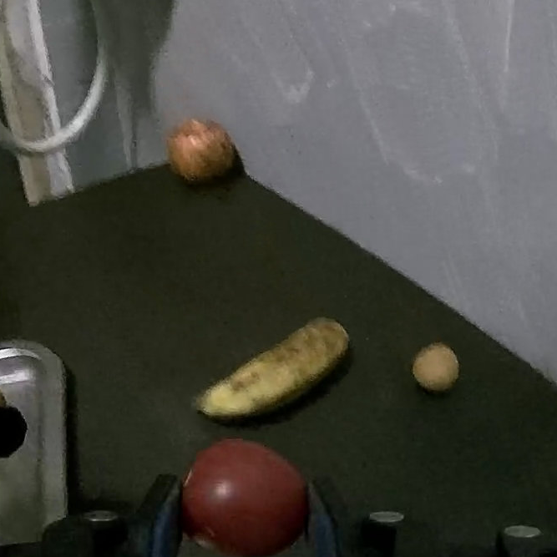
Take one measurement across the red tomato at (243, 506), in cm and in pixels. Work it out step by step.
Real span ≈ 2.6 cm
Endpoints: (228, 554), (264, 446)
Span in the image = √((264 − 228)² + (554 − 446)²) = 114 px
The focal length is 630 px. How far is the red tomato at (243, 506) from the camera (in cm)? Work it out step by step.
Distance = focal length × real span ÷ span in the image = 630 × 2.6 ÷ 114 = 14.4 cm
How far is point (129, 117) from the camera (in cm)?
82.4
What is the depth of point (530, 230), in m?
0.346
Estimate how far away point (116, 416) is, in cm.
36.8
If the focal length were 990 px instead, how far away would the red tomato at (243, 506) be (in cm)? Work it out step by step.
Distance = focal length × real span ÷ span in the image = 990 × 2.6 ÷ 114 = 22.6 cm
